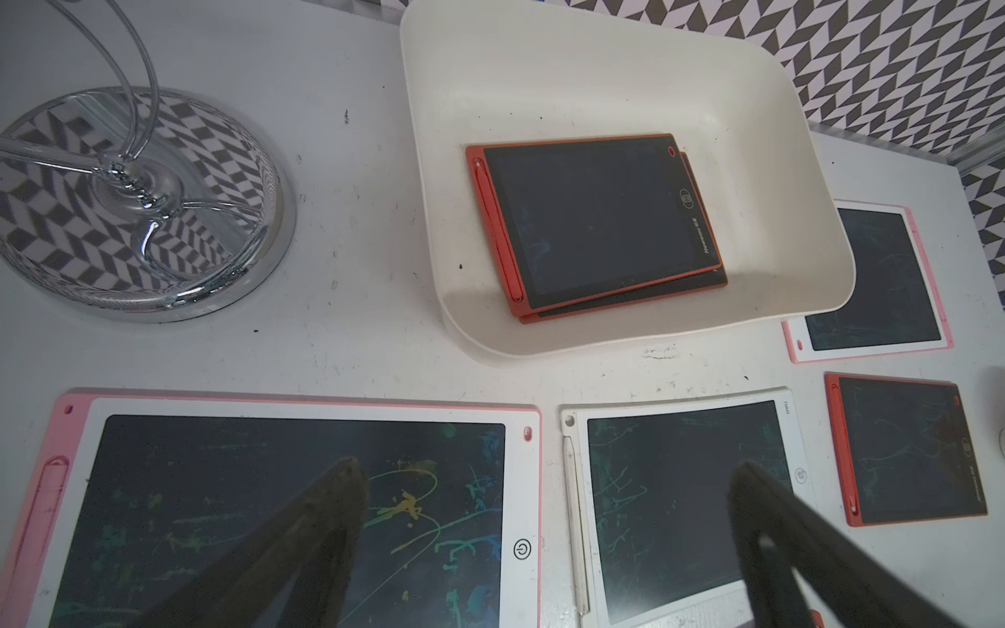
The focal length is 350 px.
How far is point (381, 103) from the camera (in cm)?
32.8
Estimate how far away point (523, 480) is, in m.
0.277
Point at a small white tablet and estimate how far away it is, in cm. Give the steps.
Pixel: (891, 319)
Opposite edges: (854, 202), (869, 355)
Apparent size = sqrt((869 - 854)**2 + (355 - 202)**2) = 154 px
Real size ~ 20.0 cm
Depth = focal length * real size / apparent size = 350 * 20.0 / 154 = 45.5 cm
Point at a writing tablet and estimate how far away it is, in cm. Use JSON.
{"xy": [908, 476], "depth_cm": 38.0}
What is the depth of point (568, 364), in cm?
31.2
